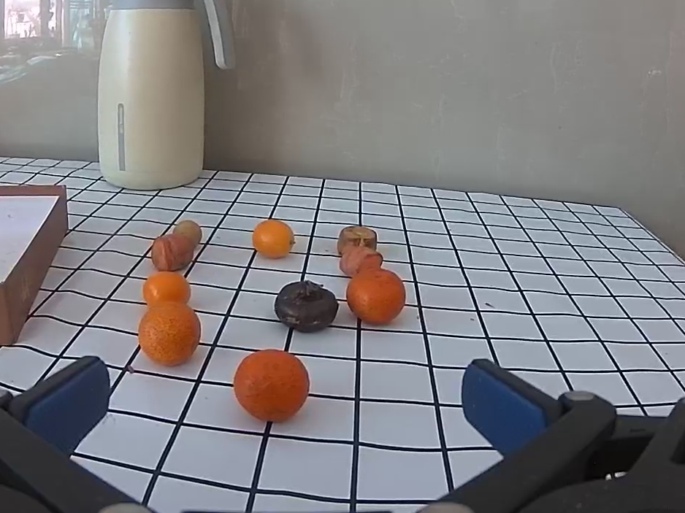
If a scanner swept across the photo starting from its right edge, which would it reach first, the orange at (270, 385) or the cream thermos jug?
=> the orange
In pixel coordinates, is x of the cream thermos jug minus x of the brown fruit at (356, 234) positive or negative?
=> negative
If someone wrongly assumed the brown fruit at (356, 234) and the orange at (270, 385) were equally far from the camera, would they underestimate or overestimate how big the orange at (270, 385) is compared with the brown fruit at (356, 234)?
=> overestimate
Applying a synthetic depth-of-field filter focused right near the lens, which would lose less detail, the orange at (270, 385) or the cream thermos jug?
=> the orange
